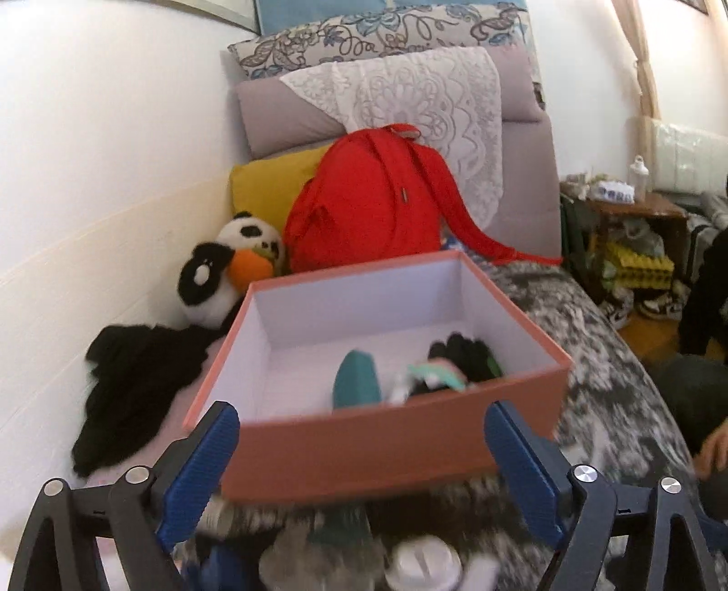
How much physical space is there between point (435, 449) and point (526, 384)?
0.330ft

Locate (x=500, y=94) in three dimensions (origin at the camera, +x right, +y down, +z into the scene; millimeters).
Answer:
(366, -575, 628)

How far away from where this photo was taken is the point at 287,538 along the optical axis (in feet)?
0.726

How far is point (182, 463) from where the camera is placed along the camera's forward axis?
6.5 centimetres

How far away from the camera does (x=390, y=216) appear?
0.645 metres

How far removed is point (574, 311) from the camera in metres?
0.496

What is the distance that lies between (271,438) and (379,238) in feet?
1.573

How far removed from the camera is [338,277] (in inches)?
18.78

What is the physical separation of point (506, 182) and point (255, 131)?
0.788m

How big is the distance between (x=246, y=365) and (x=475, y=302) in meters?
0.343

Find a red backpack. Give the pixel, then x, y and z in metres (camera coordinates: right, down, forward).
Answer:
[373, 200], at (0.012, -0.224, 0.639)

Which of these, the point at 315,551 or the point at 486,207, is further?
the point at 486,207

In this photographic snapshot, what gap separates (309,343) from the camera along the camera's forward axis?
0.512 metres

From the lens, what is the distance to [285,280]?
1.578 ft

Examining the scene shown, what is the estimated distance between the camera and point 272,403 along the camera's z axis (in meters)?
0.398

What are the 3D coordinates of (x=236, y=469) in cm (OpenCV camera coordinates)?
(-13.6, 17.4, 25.1)

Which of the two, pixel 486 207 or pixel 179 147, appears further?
pixel 486 207

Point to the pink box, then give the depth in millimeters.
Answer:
(364,436), 231 millimeters
